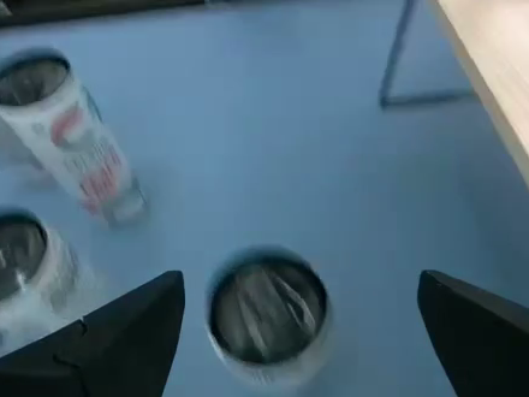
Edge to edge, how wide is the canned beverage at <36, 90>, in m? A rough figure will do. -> roughly 0.06 m
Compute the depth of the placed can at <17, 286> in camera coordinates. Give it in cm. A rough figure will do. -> roughly 19 cm
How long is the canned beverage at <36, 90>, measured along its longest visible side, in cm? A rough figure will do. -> roughly 17 cm
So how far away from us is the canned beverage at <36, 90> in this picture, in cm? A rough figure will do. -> roughly 28 cm
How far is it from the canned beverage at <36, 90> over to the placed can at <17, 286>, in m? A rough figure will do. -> roughly 0.15 m
